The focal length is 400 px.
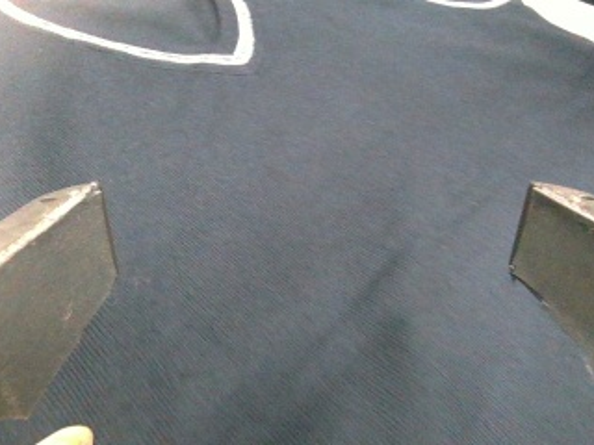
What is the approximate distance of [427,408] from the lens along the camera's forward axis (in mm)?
145

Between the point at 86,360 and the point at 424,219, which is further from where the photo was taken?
the point at 424,219

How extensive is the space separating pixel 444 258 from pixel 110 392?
0.481 ft

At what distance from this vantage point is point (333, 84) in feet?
0.853

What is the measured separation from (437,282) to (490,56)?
22.5cm

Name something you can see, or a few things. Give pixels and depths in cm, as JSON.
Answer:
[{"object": "knit", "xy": [309, 241], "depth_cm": 18.2}]

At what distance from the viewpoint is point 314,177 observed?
207mm

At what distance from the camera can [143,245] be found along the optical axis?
0.554 ft

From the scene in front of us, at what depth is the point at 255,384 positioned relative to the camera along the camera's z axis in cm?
14.2

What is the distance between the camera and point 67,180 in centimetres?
18.5

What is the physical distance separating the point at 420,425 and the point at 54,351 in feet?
0.401

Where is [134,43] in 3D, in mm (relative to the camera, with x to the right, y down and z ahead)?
(-105, -116, 258)

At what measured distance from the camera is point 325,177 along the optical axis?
0.208 metres

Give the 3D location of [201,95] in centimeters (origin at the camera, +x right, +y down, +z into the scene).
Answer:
(-5.6, -7.4, 23.5)

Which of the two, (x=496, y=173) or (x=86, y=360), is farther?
(x=496, y=173)

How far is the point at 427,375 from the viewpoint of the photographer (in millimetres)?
152

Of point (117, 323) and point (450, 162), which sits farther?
point (450, 162)

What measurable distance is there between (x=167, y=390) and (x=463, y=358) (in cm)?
11.1
